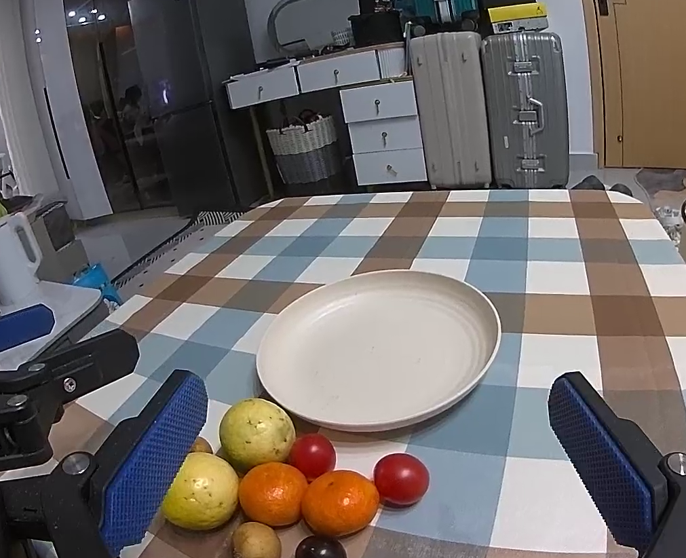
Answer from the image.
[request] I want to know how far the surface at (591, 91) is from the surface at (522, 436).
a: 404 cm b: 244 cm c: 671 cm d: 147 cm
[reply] b
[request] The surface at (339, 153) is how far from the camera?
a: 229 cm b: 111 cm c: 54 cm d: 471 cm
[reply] a
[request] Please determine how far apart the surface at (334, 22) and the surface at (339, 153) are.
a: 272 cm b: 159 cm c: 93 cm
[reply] c
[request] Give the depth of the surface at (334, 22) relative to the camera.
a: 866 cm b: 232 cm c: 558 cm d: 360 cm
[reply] b
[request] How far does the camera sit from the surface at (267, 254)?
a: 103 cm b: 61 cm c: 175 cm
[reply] b
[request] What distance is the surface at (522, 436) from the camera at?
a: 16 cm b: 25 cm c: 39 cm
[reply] b
